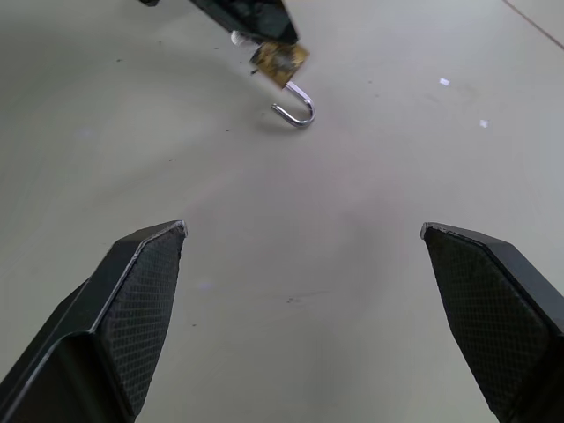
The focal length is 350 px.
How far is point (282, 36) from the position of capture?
15.7cm

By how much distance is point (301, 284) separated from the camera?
131 mm

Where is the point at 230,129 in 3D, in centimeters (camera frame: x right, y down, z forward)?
(-2.3, -4.0, 17.0)

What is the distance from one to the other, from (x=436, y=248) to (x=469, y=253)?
0.017 metres

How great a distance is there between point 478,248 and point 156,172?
0.131 m

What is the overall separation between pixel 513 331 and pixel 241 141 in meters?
0.134

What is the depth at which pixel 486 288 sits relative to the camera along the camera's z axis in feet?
0.234

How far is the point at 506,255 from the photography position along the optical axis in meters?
0.072

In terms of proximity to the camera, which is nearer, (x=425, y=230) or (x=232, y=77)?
(x=425, y=230)

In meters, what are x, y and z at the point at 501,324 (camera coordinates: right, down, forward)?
(0.043, 0.022, 0.067)

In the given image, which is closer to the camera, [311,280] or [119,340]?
[119,340]

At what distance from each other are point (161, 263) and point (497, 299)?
72 millimetres

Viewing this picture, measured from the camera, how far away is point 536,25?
0.221 meters

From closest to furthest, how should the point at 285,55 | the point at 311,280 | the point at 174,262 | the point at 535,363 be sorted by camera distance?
the point at 535,363 → the point at 174,262 → the point at 311,280 → the point at 285,55

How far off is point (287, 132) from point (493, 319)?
4.95 inches

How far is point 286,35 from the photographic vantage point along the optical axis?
0.516ft

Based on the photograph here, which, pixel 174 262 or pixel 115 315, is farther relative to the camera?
pixel 174 262

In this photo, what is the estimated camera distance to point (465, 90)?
0.194 metres

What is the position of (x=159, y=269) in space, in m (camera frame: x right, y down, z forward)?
(-0.027, 0.013, 0.080)

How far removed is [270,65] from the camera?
0.171 m

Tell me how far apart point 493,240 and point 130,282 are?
0.077 meters

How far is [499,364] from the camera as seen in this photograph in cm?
6.7

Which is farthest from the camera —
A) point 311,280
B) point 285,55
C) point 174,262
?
point 285,55
